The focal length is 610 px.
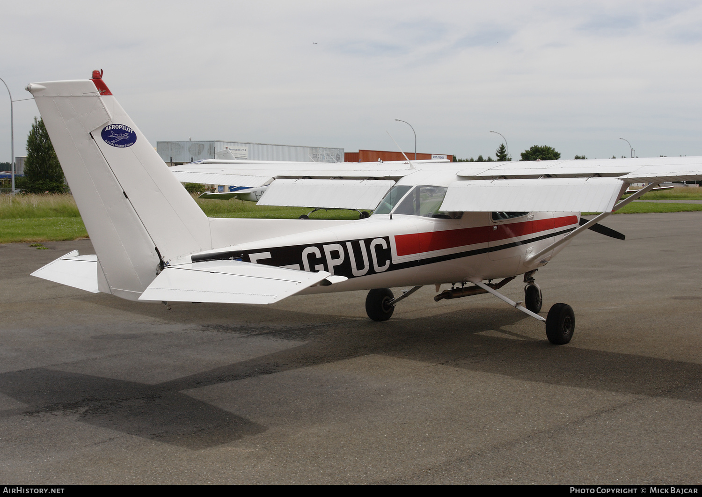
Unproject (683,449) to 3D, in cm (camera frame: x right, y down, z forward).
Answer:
(262, 158, 477)

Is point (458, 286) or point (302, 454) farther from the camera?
point (458, 286)

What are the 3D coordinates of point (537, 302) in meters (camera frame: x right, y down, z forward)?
(3.00, 0.87, 9.79)

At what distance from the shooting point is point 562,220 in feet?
32.0

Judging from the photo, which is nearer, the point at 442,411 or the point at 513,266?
the point at 442,411

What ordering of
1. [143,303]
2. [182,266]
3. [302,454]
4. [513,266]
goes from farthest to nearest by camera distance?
[143,303] > [513,266] > [182,266] > [302,454]

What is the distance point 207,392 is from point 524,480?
3270 mm

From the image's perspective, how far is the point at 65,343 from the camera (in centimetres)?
796

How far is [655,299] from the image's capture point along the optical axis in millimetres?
11312

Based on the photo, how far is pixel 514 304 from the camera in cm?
829

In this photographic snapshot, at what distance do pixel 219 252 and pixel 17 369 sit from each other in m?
2.92

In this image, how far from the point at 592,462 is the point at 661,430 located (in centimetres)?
106

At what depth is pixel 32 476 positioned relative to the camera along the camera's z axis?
4.22 metres

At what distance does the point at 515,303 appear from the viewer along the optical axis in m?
8.37

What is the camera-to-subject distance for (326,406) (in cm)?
576

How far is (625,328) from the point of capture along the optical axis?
907 cm

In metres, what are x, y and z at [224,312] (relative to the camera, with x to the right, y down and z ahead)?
(-2.11, 1.07, 10.12)

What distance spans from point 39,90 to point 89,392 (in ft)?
9.64

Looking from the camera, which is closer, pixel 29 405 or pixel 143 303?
pixel 29 405

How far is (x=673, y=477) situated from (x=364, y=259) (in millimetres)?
3760

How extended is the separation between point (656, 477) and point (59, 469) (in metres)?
4.25

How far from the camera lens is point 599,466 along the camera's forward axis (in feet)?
14.6

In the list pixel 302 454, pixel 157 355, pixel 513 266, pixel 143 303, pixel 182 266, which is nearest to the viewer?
pixel 302 454
